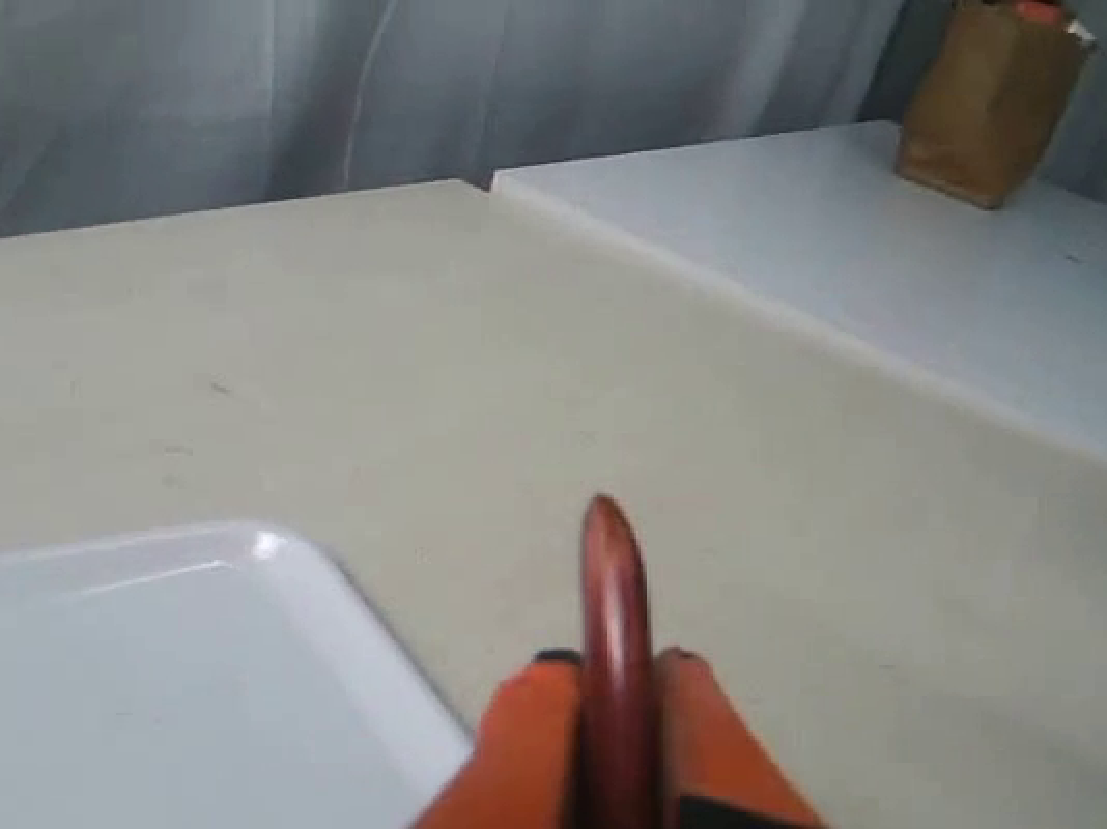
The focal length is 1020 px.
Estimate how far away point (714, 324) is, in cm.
74.2
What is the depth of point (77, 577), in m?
0.34
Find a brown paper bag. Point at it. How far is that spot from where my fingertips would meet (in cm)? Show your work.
Where the fingertips would meet: pixel (625, 723), depth ≈ 12.0 cm
Brown paper bag: pixel (989, 104), depth ≈ 132.7 cm
Ahead = object depth - fingertip depth = 132.7 - 12.0 = 120.7 cm
Right of the fingertips ≈ 48.7 cm
Down from the fingertips ≈ -47.9 cm
Total distance = √(ahead² + right² + down²) = √(120.7² + 48.7² + (-47.9)²) = 138.7 cm
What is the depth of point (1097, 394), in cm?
80.9
